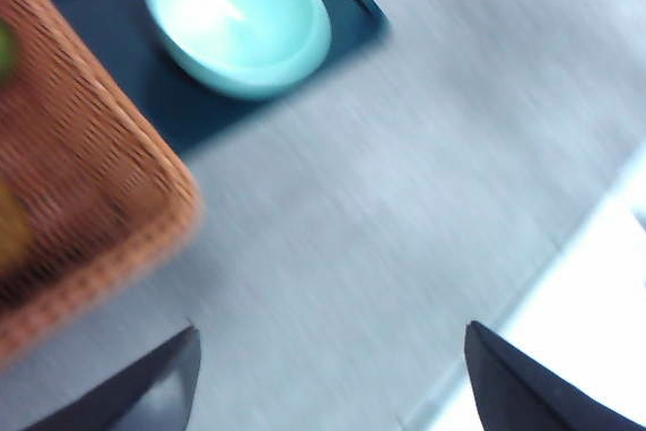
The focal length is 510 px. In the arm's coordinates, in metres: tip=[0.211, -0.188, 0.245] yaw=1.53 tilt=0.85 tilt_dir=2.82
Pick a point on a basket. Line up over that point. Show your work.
Basket: at (108, 197)
Where the gripper would land: (229, 417)
Error right in the image ≈ -0.088 m
Error up in the image ≈ 0.127 m
Image right, in the arm's axes = (cos(yaw), sin(yaw)) = (cos(1.53), sin(1.53)) = (0.041, 0.999)
Image up, in the arm's axes = (-sin(yaw), cos(yaw)) = (-0.999, 0.041)
Move = error right × image right + error up × image up = -0.088 × (0.041, 0.999) + 0.127 × (-0.999, 0.041) = (-0.130, -0.083) m
Target = tip + move = (0.211, -0.188) + (-0.130, -0.083) = (0.081, -0.271) m
Length of the move = √((-0.130)² + (-0.083)²) = 0.154 m
Already lined up (within 0.02 m)? 0.154 ≥ 0.02, so no
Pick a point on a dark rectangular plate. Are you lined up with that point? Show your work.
Dark rectangular plate: at (104, 6)
Where the gripper would land: (229, 417)
Error right in the image ≈ -0.119 m
Error up in the image ≈ 0.282 m
Image right, in the arm's axes = (cos(yaw), sin(yaw)) = (cos(1.53), sin(1.53)) = (0.041, 0.999)
Image up, in the arm's axes = (-sin(yaw), cos(yaw)) = (-0.999, 0.041)
Move = error right × image right + error up × image up = -0.119 × (0.041, 0.999) + 0.282 × (-0.999, 0.041) = (-0.287, -0.107) m
Target = tip + move = (0.211, -0.188) + (-0.287, -0.107) = (-0.076, -0.295) m
Length of the move = √((-0.287)² + (-0.107)²) = 0.306 m
Lined up (within 0.02 m)? 0.306 ≥ 0.02, so no
